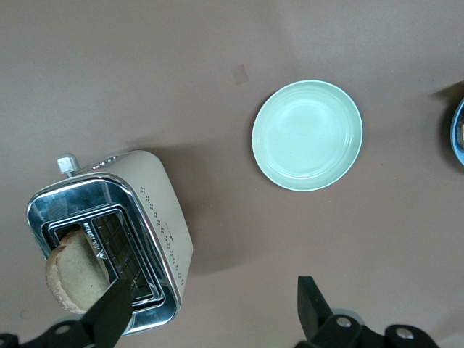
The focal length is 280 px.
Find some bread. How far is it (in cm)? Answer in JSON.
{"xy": [77, 282], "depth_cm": 35.9}
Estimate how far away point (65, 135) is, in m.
0.509
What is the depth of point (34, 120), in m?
0.500
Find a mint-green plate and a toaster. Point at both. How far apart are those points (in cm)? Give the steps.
Mint-green plate: pixel (307, 137), depth ≈ 51.7 cm
Toaster: pixel (119, 199), depth ≈ 35.4 cm
Gap across the image ≈ 29.6 cm
Depth gap = 51.7 - 35.4 = 16.3 cm
Total distance = √(gap across the image² + depth gap²) = √(29.6² + 16.3²) = 33.8 cm
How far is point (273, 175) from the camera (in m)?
0.526
